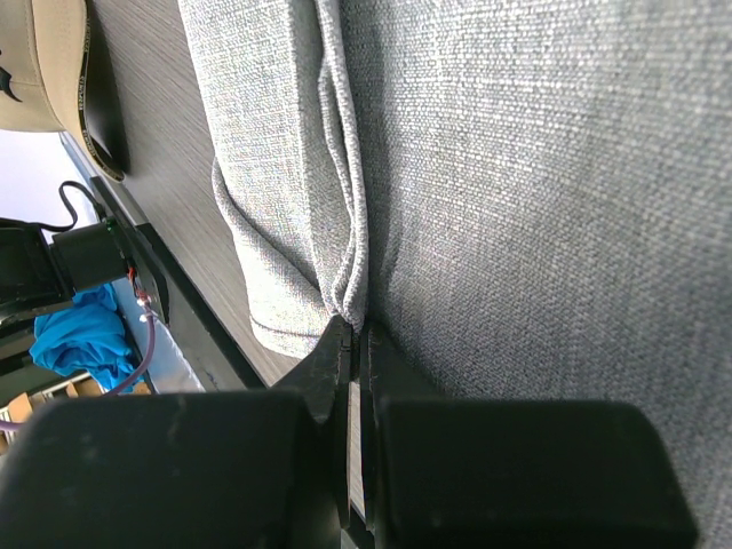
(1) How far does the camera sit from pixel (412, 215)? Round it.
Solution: The camera is 11 cm from pixel (412, 215).
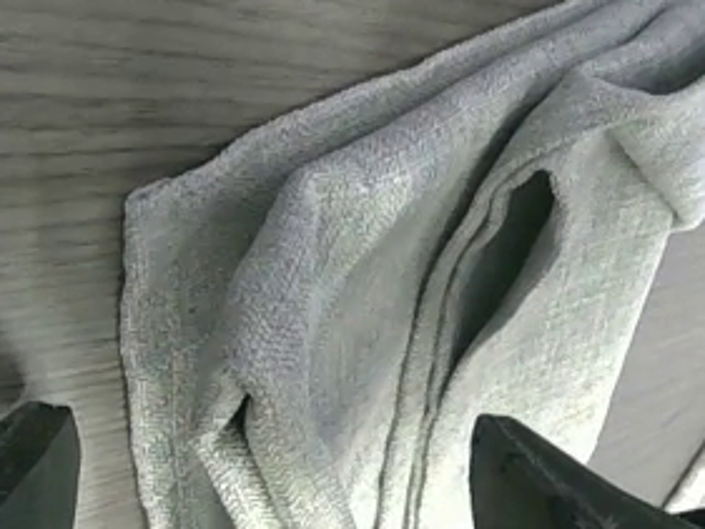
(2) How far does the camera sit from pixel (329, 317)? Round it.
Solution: The camera is 17 cm from pixel (329, 317).
